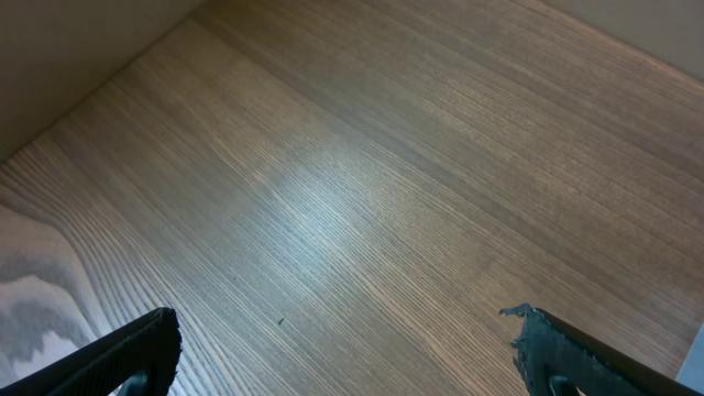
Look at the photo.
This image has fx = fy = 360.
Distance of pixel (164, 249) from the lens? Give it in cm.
around 34.9cm
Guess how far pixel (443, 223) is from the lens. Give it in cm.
around 33.0cm
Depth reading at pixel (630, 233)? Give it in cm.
around 31.1cm
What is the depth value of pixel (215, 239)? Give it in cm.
around 34.8cm
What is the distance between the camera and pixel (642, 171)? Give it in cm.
around 32.9cm
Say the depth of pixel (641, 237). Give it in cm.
around 30.9cm
